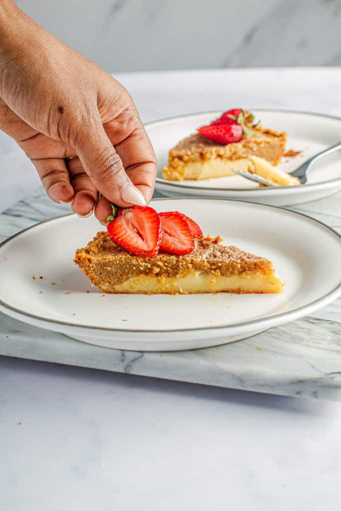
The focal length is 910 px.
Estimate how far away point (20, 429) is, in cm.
43.5
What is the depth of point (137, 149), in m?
0.562
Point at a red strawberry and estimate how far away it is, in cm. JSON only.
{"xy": [137, 230], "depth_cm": 51.5}
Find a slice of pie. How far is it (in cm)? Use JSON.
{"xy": [176, 269], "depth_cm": 51.2}
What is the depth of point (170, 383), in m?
0.461
